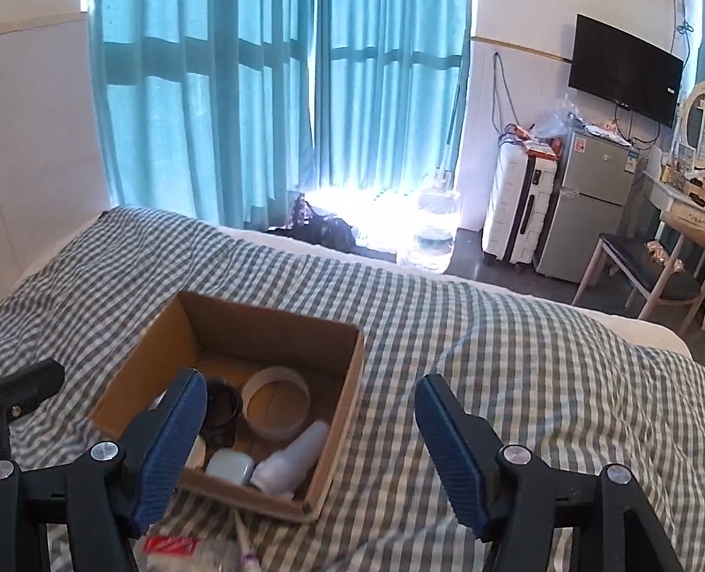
So which is further, the spot at pixel (x=489, y=71) or the spot at pixel (x=337, y=371)? Tell me briefly. The spot at pixel (x=489, y=71), I'd say.
Seen from the camera, which is farther off, the spot at pixel (x=301, y=178) or the spot at pixel (x=242, y=205)? Answer in a sentence. The spot at pixel (x=301, y=178) is further.
How far away from the viewer does the spot at pixel (x=301, y=78) sit? Answer in a sentence. The spot at pixel (x=301, y=78) sits about 200 cm away.
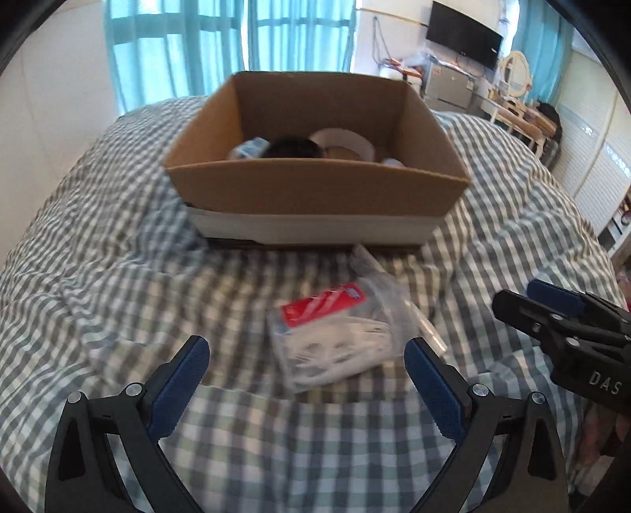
So which is further, the spot at pixel (x=305, y=126) or the spot at pixel (x=235, y=92)? Tell me briefly. The spot at pixel (x=305, y=126), I'd say.
Seen from the camera, which is farther off, the spot at pixel (x=471, y=282) or the spot at pixel (x=482, y=198)? Answer in a sentence. The spot at pixel (x=482, y=198) is further.
How far away from the viewer does the spot at pixel (x=491, y=339) sit? Answer in a sentence. The spot at pixel (x=491, y=339) sits about 15 cm away.
